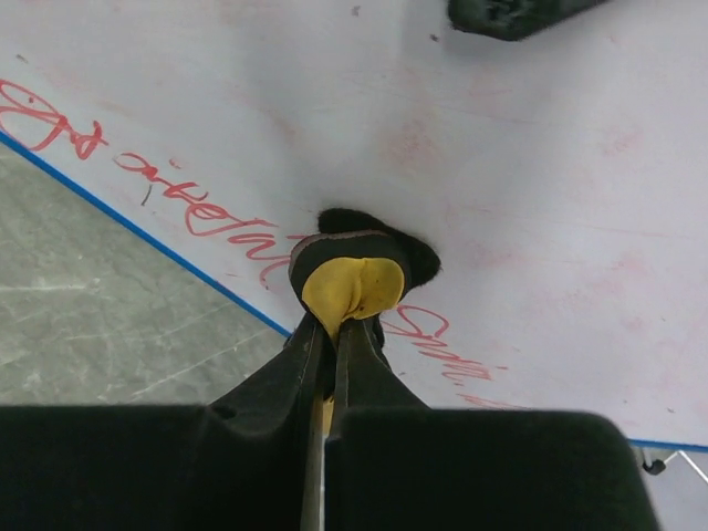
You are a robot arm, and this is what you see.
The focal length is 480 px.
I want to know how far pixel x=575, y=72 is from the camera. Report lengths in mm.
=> It's about 87 mm away.
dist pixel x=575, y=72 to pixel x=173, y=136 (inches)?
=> ~4.4 in
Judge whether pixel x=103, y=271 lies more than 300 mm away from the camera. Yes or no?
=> no
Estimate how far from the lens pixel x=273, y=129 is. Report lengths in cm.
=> Its depth is about 12.8 cm.
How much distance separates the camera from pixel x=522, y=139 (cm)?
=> 10.3 cm or so.
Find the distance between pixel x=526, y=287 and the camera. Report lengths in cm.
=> Its depth is about 14.1 cm.
